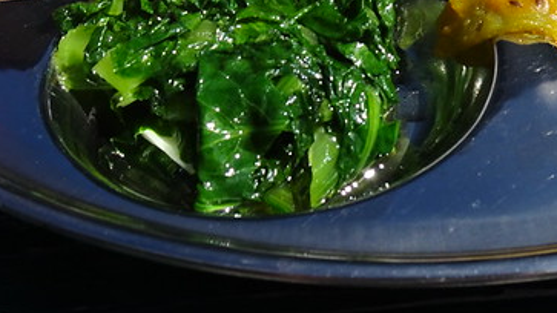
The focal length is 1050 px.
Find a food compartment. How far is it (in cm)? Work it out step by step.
Location: (411, 109)
Edge pixels: (74, 158), (491, 51)
Apparent size = sqrt((491 - 74)^2 + (158 - 51)^2) = 431 px
Physical size ≈ 11.0 cm
Distance = focal length * physical size / apparent size = 1050 * 11.0 / 431 = 26.8 cm
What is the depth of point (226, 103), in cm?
25.1
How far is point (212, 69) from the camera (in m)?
0.26
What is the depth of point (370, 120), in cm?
25.8
